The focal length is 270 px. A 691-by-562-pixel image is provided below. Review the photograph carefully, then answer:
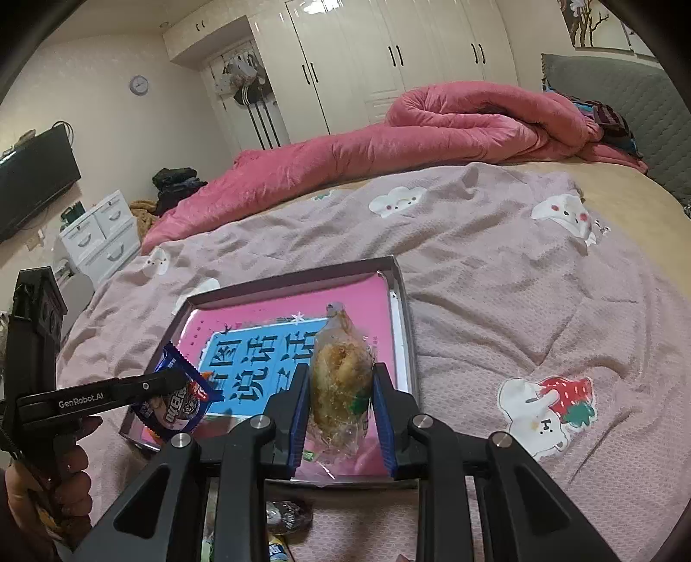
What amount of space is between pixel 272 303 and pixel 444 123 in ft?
2.560

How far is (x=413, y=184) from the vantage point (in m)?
0.425

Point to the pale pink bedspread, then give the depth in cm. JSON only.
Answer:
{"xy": [518, 280], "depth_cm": 22.9}

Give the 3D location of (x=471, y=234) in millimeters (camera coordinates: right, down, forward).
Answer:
(164, -87, 302)

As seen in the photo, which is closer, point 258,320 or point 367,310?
point 367,310

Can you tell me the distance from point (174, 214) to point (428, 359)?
914 millimetres

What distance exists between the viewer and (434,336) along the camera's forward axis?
0.759 feet

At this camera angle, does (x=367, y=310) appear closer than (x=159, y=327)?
Yes

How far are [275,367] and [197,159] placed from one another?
3.007 metres

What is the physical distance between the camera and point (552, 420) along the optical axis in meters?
0.136

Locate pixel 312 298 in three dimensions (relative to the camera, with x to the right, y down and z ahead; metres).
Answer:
(-0.035, -0.005, 0.316)

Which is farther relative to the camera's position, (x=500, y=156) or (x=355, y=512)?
(x=500, y=156)

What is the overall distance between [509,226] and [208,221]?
70.3 cm

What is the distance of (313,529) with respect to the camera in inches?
5.33

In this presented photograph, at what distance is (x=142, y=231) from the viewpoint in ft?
4.275

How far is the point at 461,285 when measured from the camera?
0.244 m

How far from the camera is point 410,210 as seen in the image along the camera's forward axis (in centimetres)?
37.3

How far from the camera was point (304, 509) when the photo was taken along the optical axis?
143mm
